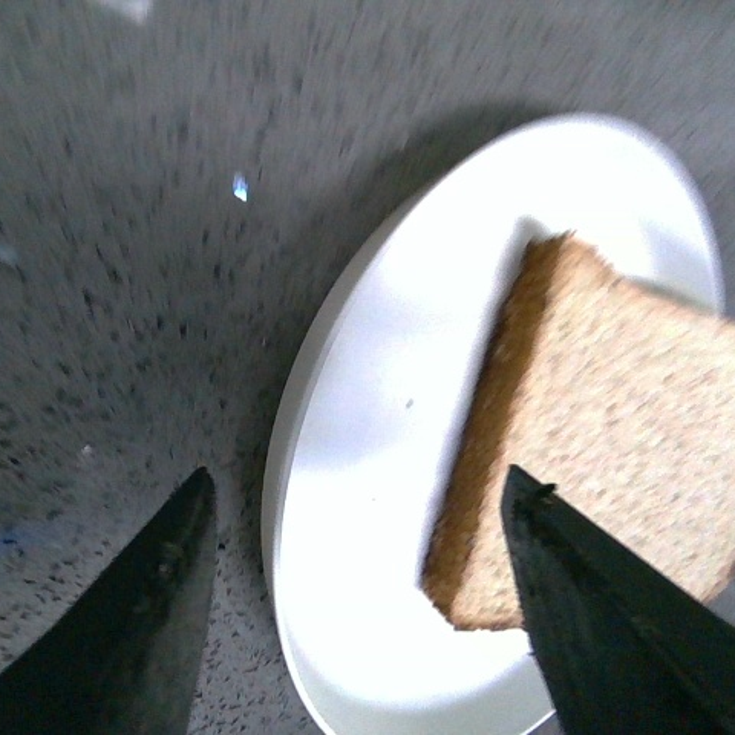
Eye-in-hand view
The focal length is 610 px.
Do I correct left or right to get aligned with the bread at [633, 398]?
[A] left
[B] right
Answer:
[B]
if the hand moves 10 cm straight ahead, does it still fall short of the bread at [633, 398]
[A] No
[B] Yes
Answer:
[A]
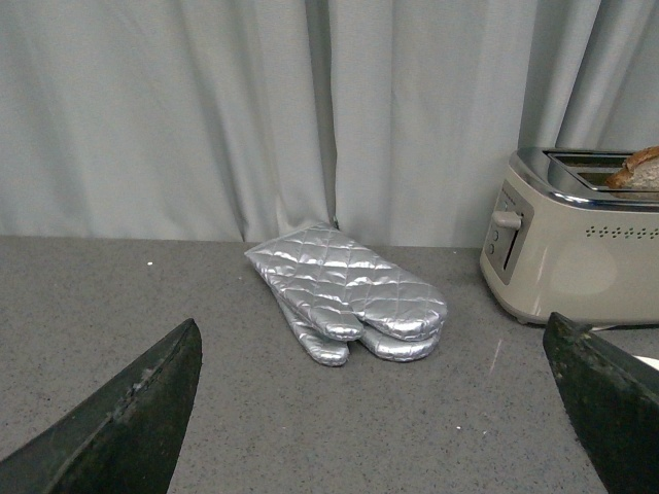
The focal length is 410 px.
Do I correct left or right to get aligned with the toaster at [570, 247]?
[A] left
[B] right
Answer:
[B]
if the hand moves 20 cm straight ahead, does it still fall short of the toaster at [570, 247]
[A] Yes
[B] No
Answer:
[A]
